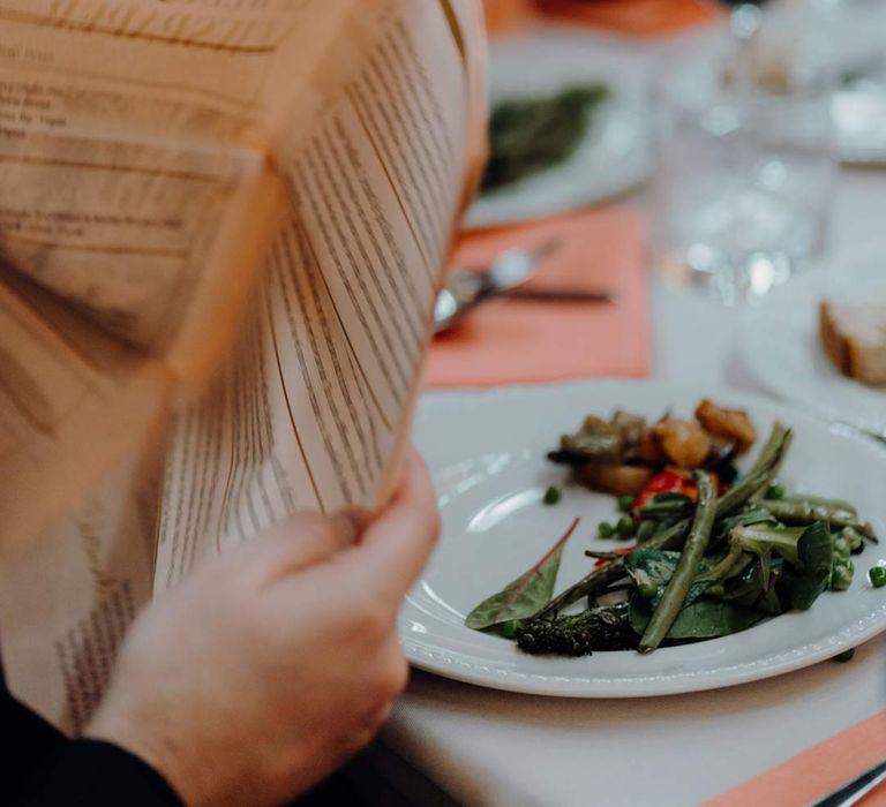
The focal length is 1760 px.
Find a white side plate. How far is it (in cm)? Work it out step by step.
Position in the image: (601, 144)
Opposite edges: (567, 209), (573, 31)
Apparent size = √((573 − 567)² + (209 − 31)²) = 178 px
True size ≈ 9.8 cm
Depth = focal length × true size ÷ apparent size = 1760 × 9.8 ÷ 178 = 96.9 cm
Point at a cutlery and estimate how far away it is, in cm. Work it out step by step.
Position in the image: (503, 285)
Opposite edges: (436, 301), (609, 294)
Apparent size = √((609 − 436)² + (301 − 294)²) = 173 px
True size ≈ 7.9 cm
Depth = focal length × true size ÷ apparent size = 1760 × 7.9 ÷ 173 = 80.4 cm
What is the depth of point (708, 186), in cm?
88.2
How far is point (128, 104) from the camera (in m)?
0.552
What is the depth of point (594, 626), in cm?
54.5
